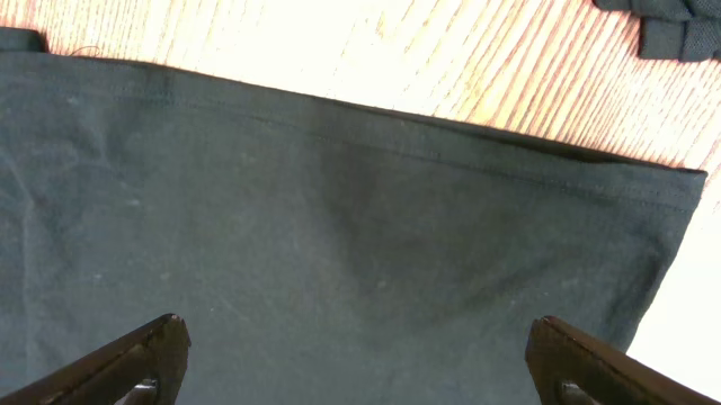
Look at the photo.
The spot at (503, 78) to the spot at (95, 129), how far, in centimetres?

23.9 centimetres.

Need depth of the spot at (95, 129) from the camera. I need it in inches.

8.8 inches.

